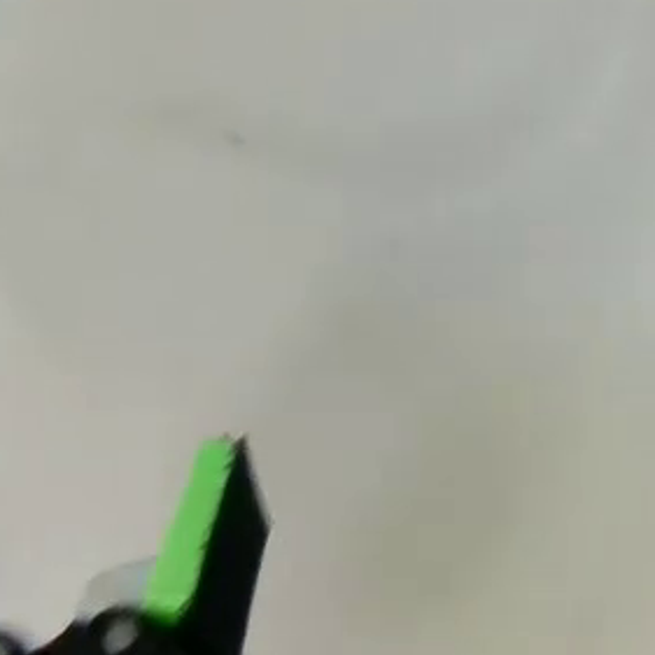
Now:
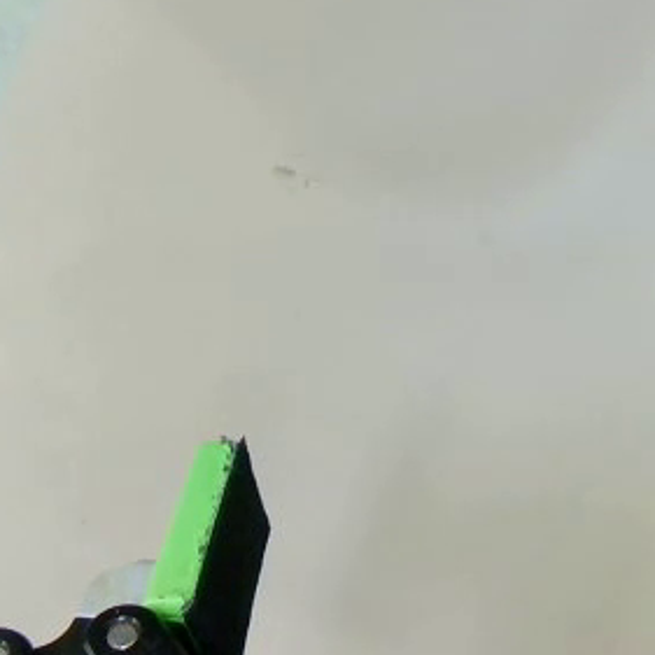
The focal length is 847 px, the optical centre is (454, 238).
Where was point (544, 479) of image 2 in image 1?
[389, 441]
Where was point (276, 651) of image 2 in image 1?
[146, 527]
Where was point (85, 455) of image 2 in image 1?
[10, 334]
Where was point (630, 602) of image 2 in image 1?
[434, 548]
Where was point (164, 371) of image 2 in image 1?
[95, 281]
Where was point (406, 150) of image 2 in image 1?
[342, 152]
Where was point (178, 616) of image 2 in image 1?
on the gripper
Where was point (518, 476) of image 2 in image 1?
[370, 434]
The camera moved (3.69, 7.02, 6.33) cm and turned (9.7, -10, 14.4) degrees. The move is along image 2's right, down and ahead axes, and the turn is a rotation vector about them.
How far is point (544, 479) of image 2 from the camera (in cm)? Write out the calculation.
In image 1: (389, 441)
Lens distortion: too large to triangulate
Depth by eye ≈ 32.8 cm
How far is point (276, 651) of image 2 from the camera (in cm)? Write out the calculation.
In image 1: (146, 527)
Lens distortion: too large to triangulate
Depth by eye ≈ 34.1 cm
